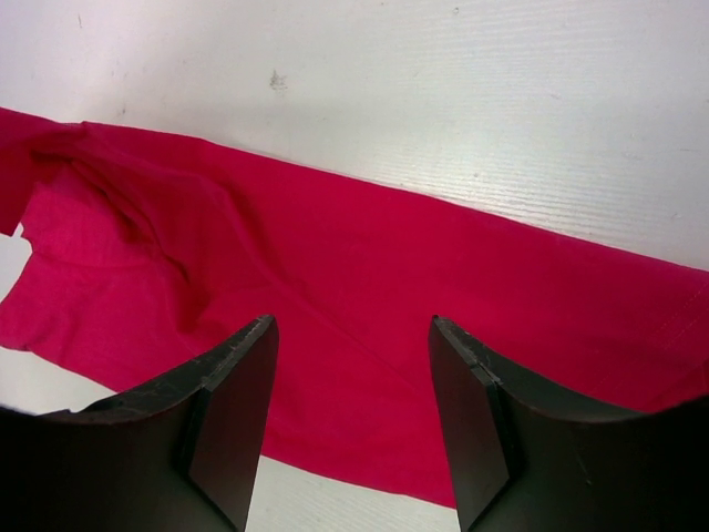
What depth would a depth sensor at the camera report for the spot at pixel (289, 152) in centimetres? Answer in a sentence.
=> It's roughly 32.9 cm from the lens.
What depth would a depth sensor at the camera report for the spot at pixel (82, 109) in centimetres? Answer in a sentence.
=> It's roughly 46.4 cm from the lens.
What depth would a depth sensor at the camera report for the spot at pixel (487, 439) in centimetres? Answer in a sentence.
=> It's roughly 8.1 cm from the lens.
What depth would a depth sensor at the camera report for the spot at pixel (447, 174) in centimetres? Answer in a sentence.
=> It's roughly 27.0 cm from the lens.
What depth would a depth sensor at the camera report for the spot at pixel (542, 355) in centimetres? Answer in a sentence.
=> It's roughly 24.0 cm from the lens.
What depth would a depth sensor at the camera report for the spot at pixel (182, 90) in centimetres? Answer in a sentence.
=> It's roughly 38.8 cm from the lens.
